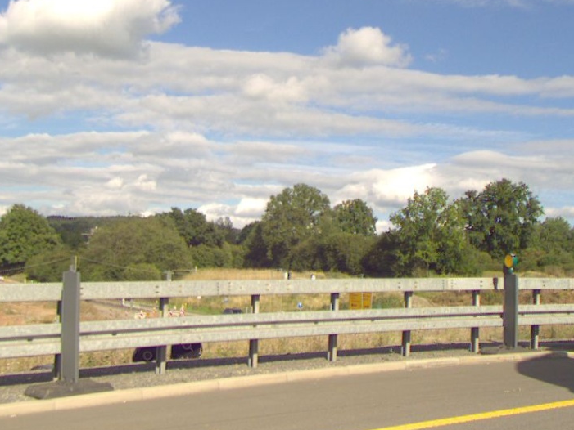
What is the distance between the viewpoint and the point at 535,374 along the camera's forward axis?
33.9ft

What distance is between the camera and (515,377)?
999cm

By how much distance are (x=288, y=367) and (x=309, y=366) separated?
1.29 feet

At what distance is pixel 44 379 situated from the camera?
8.64 metres

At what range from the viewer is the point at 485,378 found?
9.90m

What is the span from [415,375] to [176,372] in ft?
9.72

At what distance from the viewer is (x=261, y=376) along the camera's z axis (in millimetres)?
9290

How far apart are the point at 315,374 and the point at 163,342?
1.96 m

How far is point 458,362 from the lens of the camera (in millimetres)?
11256

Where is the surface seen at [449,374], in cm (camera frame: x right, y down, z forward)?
(199, 190, 1015)

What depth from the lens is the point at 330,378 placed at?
967cm

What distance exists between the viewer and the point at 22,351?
785cm

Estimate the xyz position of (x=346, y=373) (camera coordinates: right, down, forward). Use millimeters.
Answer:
(735, 1896, 10128)

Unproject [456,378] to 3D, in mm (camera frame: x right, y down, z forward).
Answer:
(2002, 1874, 9782)

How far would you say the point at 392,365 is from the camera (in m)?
10.6
